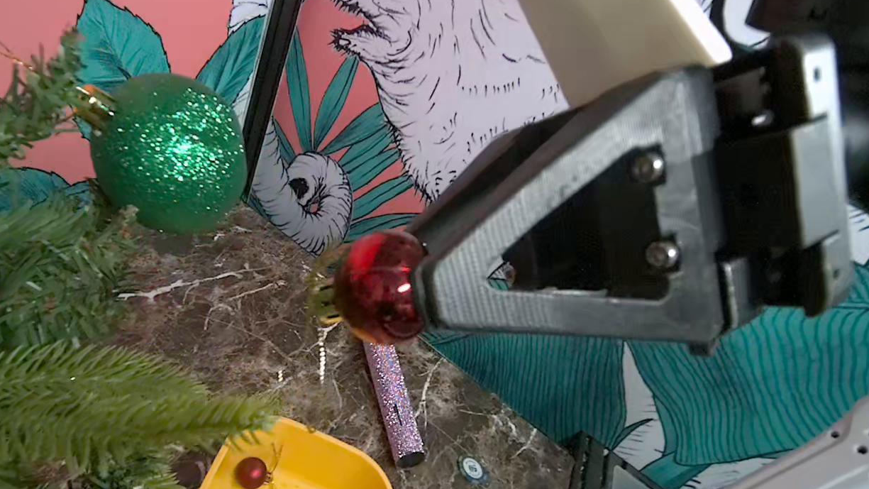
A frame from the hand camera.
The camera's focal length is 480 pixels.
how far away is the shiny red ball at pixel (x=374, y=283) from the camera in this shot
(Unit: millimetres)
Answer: 104 millimetres
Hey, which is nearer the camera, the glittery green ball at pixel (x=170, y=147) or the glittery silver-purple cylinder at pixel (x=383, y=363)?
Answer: The glittery green ball
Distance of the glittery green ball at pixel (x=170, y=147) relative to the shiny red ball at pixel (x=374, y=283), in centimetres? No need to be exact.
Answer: 11 centimetres
